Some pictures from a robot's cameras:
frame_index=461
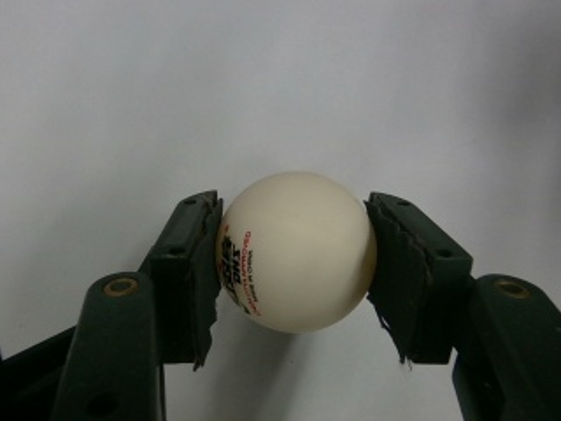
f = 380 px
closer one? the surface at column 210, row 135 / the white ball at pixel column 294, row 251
The white ball at pixel column 294, row 251
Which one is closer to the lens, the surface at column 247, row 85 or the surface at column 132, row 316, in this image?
The surface at column 132, row 316
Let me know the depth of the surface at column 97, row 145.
13.5 cm
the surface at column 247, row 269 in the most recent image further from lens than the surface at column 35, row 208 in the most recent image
No
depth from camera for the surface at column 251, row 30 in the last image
15.7 cm
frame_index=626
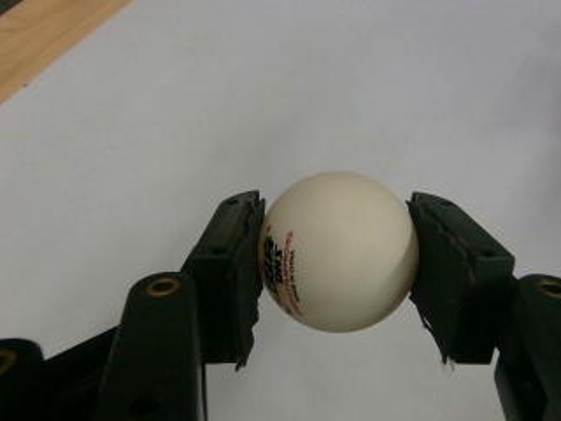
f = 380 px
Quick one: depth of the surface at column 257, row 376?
21.8 cm
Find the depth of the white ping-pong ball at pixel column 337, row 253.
7.1 cm
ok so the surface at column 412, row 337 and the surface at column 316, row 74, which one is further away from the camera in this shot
The surface at column 316, row 74
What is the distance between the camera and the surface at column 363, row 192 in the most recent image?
7.8 cm
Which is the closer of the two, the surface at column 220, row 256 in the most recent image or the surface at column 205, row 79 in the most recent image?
The surface at column 220, row 256 in the most recent image
